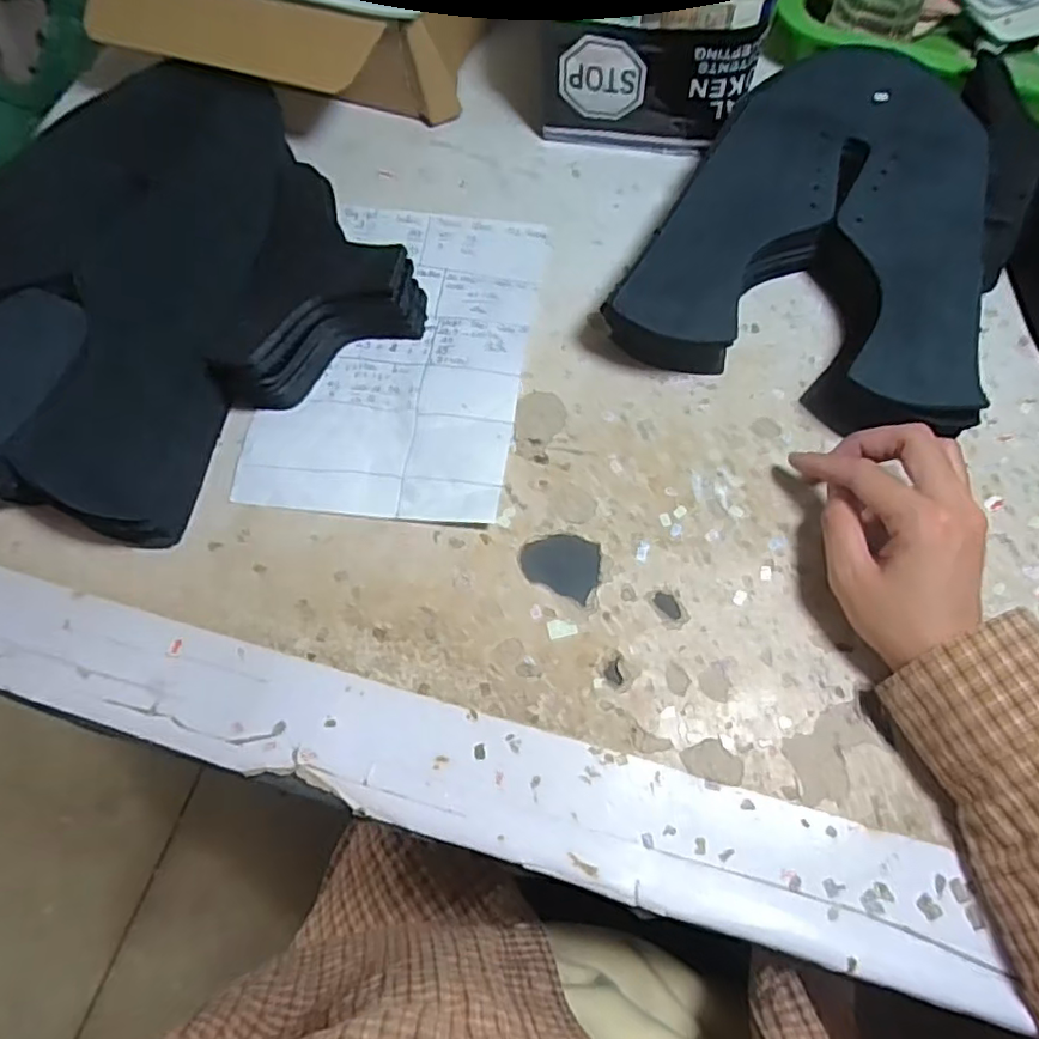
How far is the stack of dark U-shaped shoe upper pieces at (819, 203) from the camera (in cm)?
43.1
